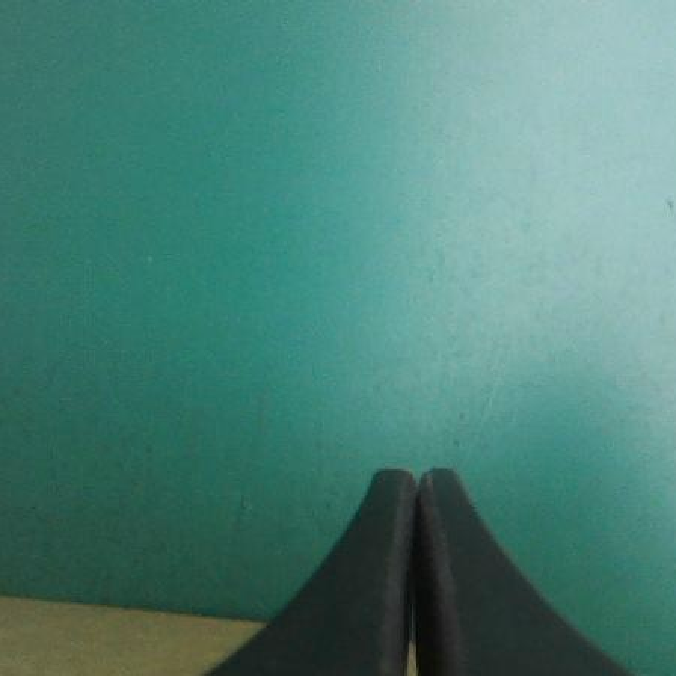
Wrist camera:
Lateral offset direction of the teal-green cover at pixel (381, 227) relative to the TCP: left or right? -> Left
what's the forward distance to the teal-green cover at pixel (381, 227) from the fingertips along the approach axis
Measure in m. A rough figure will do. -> 0.19 metres
